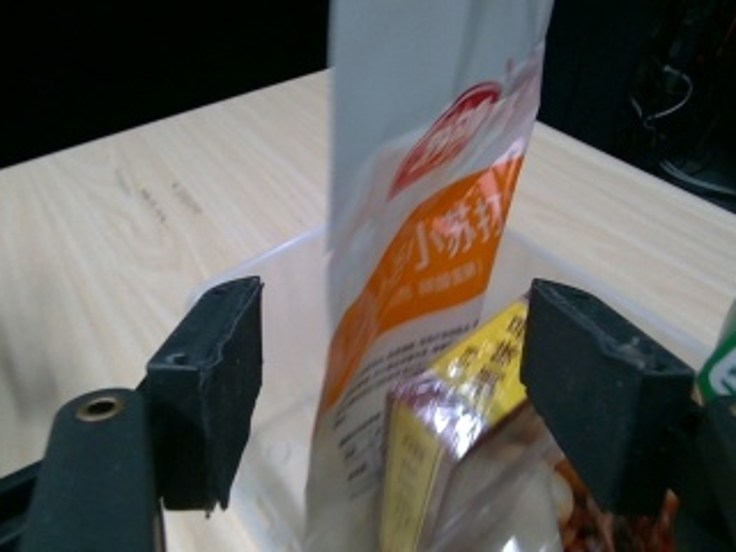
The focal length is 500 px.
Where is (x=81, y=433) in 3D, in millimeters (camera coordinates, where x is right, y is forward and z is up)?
(-34, 58, -19)

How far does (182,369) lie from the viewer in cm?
6.5

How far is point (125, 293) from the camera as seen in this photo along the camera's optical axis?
0.315m

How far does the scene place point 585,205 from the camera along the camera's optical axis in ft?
1.258

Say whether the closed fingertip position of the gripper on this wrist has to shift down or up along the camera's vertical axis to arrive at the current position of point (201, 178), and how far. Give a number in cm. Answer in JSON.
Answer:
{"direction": "up", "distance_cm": 8.7}

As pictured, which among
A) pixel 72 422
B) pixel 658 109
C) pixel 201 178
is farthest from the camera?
pixel 658 109

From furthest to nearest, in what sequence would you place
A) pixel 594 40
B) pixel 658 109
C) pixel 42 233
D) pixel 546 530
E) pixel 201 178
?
pixel 658 109
pixel 594 40
pixel 201 178
pixel 42 233
pixel 546 530

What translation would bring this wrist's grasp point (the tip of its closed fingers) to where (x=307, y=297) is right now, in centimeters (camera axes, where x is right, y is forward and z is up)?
(-3.2, 11.7, -0.4)

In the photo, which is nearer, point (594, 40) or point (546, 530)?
point (546, 530)

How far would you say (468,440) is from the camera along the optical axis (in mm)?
109

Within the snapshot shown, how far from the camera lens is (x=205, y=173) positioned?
0.413m

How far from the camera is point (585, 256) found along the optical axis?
0.342m

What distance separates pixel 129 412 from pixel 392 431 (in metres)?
0.077

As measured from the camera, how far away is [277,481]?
0.746 feet

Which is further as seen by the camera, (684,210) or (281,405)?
(684,210)

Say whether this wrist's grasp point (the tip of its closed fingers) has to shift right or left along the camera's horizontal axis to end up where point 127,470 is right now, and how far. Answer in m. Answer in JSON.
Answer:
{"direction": "left", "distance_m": 0.030}

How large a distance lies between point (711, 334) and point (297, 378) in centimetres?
23.8

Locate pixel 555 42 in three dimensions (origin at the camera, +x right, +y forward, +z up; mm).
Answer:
(458, 1242, 573)

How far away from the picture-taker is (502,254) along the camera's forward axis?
21.9cm

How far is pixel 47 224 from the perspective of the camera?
0.364 metres

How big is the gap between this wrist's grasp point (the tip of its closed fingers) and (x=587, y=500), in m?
0.159

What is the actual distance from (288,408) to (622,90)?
1.233 metres

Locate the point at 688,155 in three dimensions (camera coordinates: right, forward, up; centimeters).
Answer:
(97.6, 156.2, 36.8)

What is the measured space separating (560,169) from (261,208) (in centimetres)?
24.6

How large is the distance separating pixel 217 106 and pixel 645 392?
0.509 m

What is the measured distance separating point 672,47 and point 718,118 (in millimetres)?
258

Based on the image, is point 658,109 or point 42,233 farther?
point 658,109
